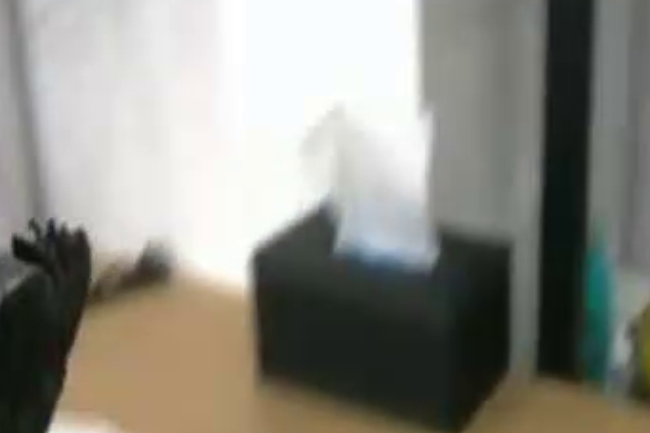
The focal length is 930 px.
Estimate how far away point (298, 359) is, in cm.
82.9
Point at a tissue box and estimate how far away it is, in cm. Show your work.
Position in the image: (397, 342)
Edge pixels: (255, 297), (508, 342)
Span in pixels = sqrt((508 - 255)**2 + (342 - 297)**2) = 257 px
Real span ~ 22.6 cm
Distance from the camera = focal length * real span / span in pixels = 930 * 22.6 / 257 = 81.8 cm
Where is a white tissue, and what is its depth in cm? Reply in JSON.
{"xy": [372, 151], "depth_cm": 79.0}
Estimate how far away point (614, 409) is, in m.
0.81
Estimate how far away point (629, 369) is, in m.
1.10
